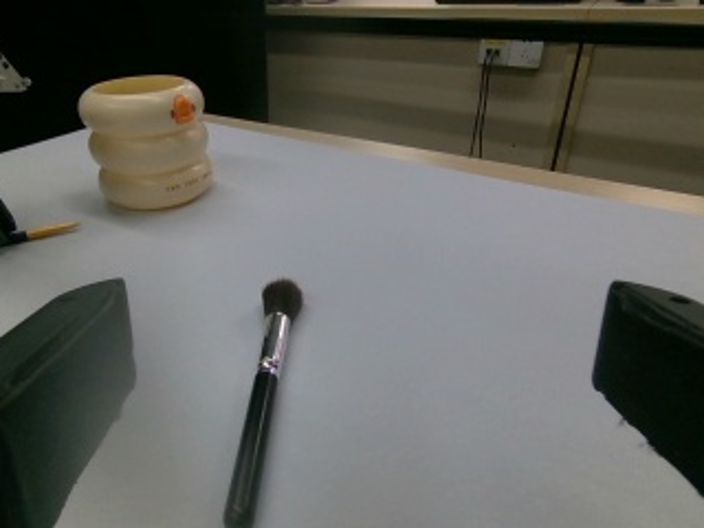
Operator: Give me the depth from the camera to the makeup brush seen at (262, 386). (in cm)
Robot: Around 22.4 cm.
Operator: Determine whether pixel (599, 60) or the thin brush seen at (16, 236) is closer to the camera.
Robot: The thin brush seen at (16, 236).
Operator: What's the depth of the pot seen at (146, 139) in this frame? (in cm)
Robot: Around 37.5 cm.
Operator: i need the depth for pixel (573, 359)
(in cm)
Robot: Around 25.9 cm.
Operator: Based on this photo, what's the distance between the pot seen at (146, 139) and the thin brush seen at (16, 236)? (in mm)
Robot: Around 127 mm.
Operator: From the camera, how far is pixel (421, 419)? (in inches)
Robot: Around 8.8 in.
